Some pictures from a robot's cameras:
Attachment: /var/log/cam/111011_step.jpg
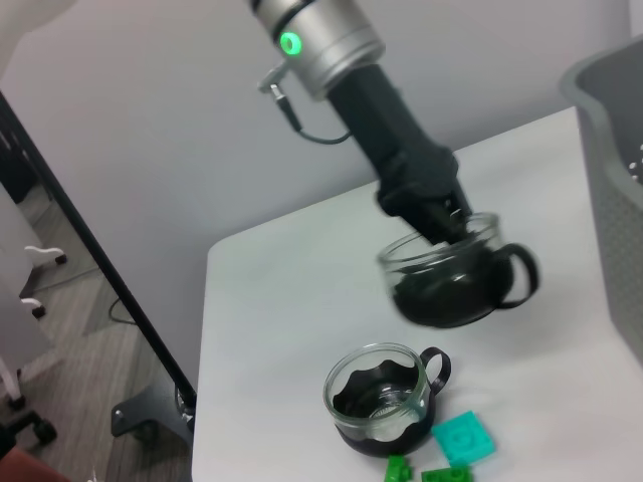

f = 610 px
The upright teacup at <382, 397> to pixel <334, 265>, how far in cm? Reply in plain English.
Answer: Around 22.4 cm.
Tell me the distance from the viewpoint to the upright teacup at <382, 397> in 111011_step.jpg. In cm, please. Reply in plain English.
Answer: Approximately 45.2 cm.
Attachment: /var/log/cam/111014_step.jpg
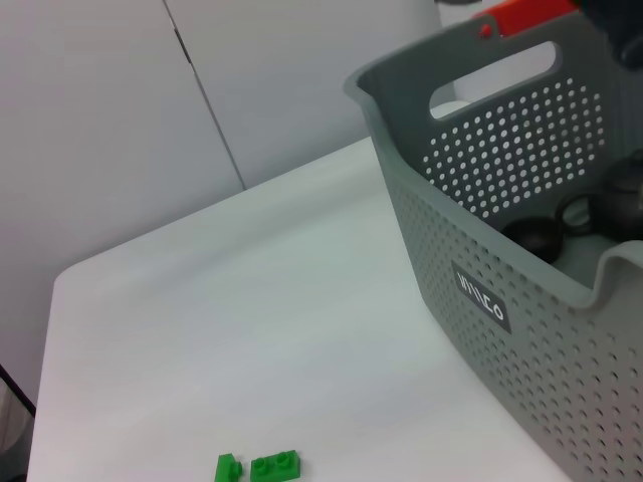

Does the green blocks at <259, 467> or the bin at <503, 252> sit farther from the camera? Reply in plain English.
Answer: That's the green blocks.
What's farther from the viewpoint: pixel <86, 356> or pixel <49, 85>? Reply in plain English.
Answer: Pixel <49, 85> sits farther back.
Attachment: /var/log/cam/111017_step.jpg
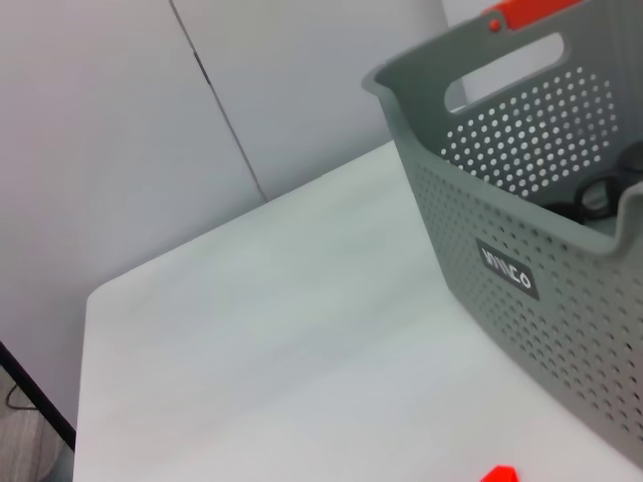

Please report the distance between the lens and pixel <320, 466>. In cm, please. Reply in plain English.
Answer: Roughly 40.9 cm.
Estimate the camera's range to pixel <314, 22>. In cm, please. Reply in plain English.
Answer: Around 79.1 cm.
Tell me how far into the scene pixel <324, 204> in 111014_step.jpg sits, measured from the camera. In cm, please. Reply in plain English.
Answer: I'd estimate 70.0 cm.
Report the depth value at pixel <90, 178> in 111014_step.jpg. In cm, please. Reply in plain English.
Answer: Depth: 76.7 cm.
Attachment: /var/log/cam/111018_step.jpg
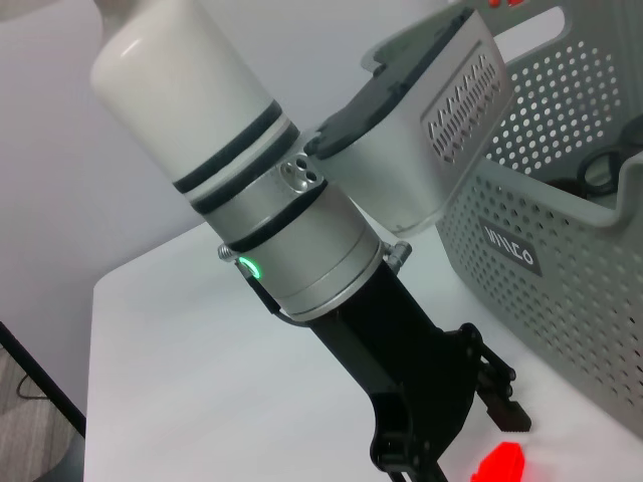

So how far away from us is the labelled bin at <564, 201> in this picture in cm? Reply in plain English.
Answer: Roughly 26.2 cm.
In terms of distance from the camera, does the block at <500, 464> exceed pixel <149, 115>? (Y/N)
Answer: Y
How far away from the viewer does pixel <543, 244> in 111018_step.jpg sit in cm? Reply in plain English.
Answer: It's 30.5 cm away.
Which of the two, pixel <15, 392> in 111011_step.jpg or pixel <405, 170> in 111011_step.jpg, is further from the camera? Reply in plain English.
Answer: Pixel <15, 392> in 111011_step.jpg sits farther back.
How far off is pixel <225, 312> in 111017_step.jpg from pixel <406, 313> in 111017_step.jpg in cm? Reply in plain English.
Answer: approx 20.7 cm
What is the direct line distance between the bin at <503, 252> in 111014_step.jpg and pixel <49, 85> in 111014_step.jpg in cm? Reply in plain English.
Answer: Roughly 62.3 cm in a straight line.
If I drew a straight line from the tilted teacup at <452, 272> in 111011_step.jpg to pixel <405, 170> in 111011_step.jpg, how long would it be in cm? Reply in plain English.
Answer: approx 7.4 cm
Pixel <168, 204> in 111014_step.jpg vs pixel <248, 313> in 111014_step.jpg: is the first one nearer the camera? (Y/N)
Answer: N
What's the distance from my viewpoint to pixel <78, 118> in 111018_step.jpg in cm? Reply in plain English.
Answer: About 74.8 cm.
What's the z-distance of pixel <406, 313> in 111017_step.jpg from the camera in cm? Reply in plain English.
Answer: Close to 50.9 cm.
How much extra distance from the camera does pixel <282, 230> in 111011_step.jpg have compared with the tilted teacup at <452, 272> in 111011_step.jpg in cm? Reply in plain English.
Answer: It's 38.1 cm deeper.
